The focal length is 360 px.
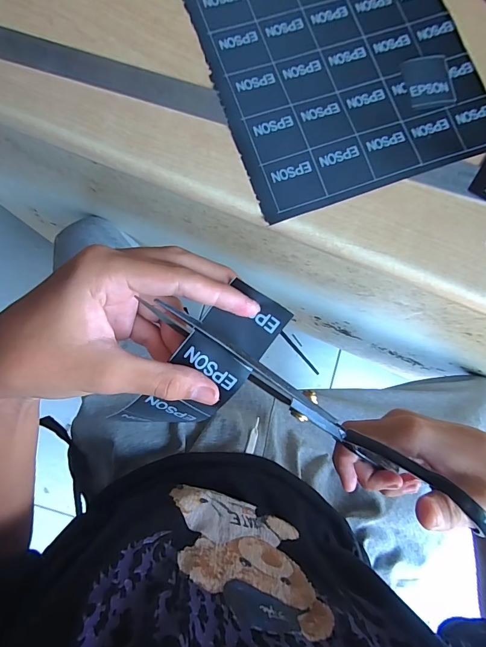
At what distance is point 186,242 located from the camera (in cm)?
50.9

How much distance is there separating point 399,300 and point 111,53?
35.3 centimetres

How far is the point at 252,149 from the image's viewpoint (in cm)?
28.1

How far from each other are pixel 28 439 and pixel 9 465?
0.056 feet

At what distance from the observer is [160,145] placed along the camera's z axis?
0.911 feet

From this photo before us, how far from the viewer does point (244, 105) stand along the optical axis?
0.933ft

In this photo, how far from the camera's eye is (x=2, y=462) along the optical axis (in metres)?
0.215

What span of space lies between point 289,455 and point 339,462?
0.179 meters

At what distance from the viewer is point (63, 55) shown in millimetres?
284

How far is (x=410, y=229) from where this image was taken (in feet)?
0.919

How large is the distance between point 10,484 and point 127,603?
0.338ft

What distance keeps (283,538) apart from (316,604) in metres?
0.060

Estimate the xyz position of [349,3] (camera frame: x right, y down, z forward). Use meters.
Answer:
(0.089, -0.269, 0.305)

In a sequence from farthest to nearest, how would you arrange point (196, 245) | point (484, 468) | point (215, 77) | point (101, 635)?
point (196, 245) → point (215, 77) → point (484, 468) → point (101, 635)

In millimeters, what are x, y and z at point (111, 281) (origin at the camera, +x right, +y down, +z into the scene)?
(-62, -20, 171)

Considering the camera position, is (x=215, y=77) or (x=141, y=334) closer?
(x=141, y=334)

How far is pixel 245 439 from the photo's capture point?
412mm

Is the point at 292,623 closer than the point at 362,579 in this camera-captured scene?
Yes

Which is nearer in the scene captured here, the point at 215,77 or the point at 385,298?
the point at 215,77

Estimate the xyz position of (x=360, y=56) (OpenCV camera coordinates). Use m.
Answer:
(0.096, -0.219, 0.298)

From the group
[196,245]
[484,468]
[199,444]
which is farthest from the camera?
[196,245]

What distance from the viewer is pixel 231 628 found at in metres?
0.212

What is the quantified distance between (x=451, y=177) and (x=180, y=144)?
0.214 meters
